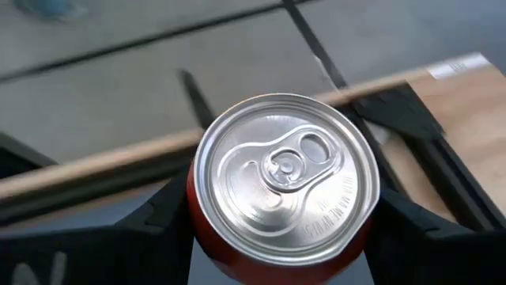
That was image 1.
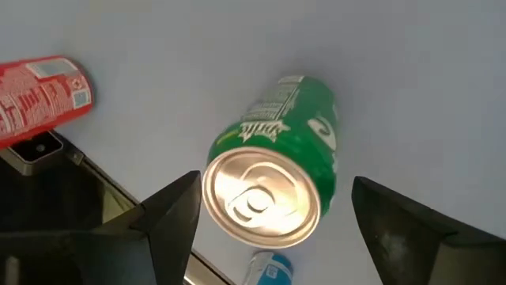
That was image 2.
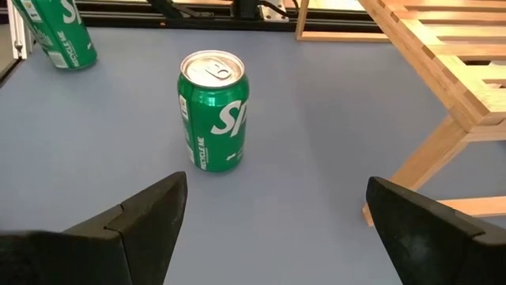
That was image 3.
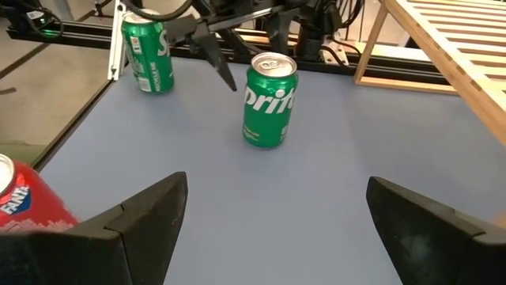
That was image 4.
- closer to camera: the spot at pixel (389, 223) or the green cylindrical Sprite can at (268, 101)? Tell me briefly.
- The nearer one is the spot at pixel (389, 223).
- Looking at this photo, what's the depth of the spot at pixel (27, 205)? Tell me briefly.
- Maybe 18.0 cm.
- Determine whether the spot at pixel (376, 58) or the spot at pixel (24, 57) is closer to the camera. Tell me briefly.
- The spot at pixel (376, 58) is the nearer one.
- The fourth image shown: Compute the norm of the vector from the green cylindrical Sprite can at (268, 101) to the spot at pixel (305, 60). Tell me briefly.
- They're about 27.2 cm apart.
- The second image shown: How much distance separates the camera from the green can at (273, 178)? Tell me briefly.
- 9.1 cm.
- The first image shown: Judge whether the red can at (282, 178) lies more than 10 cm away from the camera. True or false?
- false
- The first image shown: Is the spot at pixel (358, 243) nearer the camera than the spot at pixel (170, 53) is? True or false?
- true
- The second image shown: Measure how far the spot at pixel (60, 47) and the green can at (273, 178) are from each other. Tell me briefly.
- Approximately 28.2 cm.
